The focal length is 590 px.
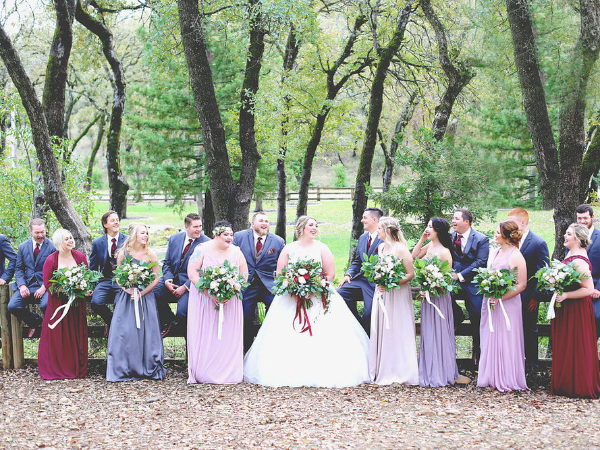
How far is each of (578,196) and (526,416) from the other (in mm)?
5111

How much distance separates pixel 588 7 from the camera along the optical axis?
9201mm

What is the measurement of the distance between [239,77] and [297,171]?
10336 millimetres

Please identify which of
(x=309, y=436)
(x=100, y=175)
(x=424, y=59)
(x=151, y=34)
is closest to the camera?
(x=309, y=436)

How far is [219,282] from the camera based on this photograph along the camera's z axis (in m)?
7.37

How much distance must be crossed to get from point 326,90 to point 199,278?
1241 cm

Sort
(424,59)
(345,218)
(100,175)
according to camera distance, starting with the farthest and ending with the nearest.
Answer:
1. (100,175)
2. (345,218)
3. (424,59)

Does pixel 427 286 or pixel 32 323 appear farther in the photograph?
pixel 32 323

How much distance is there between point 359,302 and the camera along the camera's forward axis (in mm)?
10533

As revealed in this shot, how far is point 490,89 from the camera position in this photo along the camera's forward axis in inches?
669

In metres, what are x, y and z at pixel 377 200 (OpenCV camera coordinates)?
(1.49, -0.47, 11.34)

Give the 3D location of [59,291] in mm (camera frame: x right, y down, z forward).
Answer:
(-3148, 876, 7842)

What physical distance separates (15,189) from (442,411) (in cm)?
950

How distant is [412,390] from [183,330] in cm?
327

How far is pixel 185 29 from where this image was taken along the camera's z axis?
10.2 m

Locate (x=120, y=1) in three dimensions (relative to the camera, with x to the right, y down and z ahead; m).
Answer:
(-4.29, -5.34, 14.26)

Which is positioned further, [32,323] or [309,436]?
[32,323]

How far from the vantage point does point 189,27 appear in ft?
33.3

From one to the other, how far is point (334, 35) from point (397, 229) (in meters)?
15.2

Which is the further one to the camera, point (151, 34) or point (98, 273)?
point (151, 34)

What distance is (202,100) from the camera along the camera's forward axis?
10.5 m

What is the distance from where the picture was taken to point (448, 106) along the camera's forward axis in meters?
13.4

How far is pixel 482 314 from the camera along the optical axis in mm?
7273
